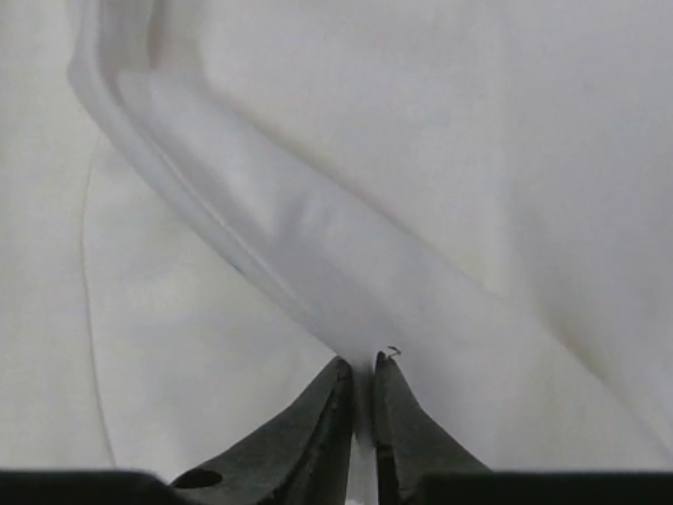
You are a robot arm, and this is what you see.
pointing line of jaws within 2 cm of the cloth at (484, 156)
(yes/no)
No.
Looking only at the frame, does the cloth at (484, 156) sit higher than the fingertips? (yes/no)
Yes.
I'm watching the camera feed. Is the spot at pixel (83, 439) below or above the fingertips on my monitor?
Below.
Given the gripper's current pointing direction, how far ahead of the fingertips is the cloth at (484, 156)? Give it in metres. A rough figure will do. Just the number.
0.06
